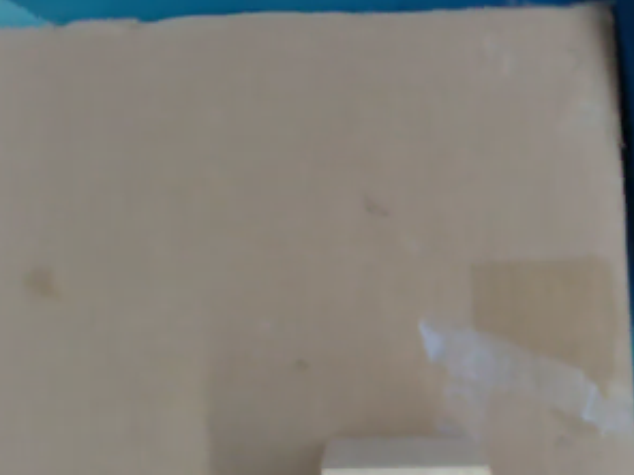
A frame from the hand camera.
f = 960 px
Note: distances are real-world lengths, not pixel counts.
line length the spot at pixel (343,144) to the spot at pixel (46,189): 12.3 cm.
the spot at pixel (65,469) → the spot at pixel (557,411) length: 20.2 cm.
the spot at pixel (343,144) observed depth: 40.3 cm.
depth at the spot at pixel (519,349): 39.4 cm.
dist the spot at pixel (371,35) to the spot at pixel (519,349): 14.5 cm.
